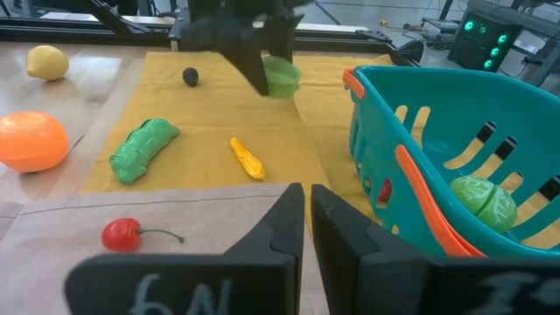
To drag a selection box from the center of the cherry seen at [122, 235] to the center of the green fruit seen at [282, 74] in top-origin pixel coordinates, would the y displacement be positive or negative? negative
A list sorted from nearest to farthest from the camera puts the cherry seen at [122, 235] before the green fruit seen at [282, 74]. Is that order wrong or correct? correct
Suppose a gust pushed the green fruit seen at [282, 74] rightward in the camera's view. Would that bring it nearer to the cherry seen at [122, 235] side to side? no
After the wrist spins the camera half a turn around its viewing axis, where would the green fruit seen at [282, 74] be relative to the cherry seen at [122, 235]: right or left? left
